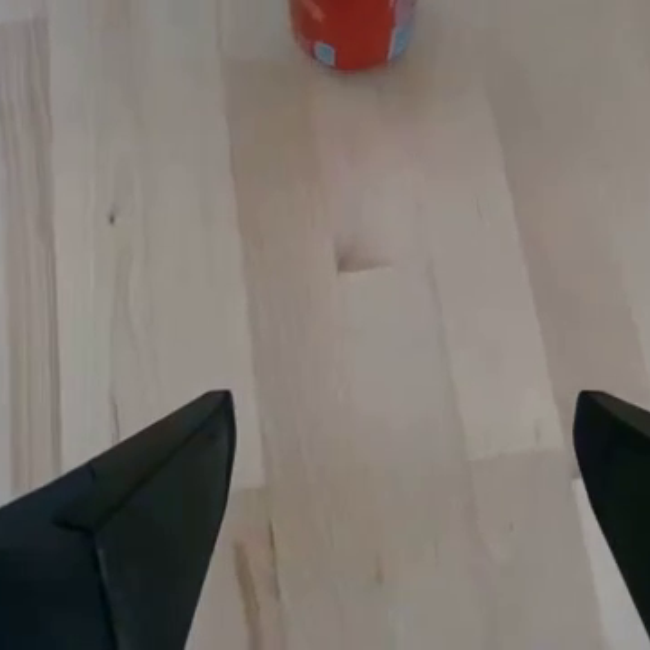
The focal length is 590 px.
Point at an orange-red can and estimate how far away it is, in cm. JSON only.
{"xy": [352, 33], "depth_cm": 28.7}
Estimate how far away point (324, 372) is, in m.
0.283
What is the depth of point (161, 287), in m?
0.292
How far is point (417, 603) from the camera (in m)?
0.260
